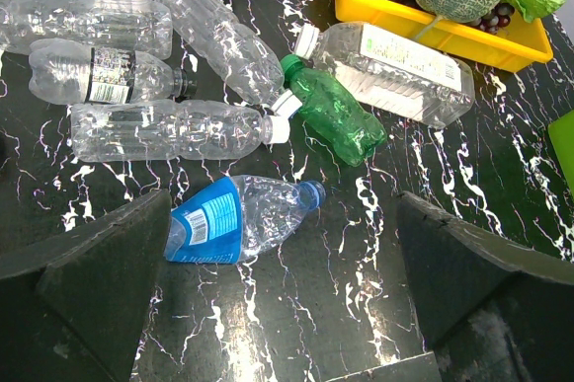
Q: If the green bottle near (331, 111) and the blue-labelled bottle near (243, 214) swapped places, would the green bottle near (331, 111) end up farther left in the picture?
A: Yes
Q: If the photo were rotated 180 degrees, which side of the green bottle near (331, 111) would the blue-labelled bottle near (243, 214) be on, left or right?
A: Right
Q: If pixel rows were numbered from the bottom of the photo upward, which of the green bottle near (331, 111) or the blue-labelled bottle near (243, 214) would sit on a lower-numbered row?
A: The blue-labelled bottle
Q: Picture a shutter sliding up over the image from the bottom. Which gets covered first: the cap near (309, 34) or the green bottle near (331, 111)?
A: The green bottle
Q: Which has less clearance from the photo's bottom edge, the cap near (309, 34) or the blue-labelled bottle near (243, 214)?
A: The blue-labelled bottle
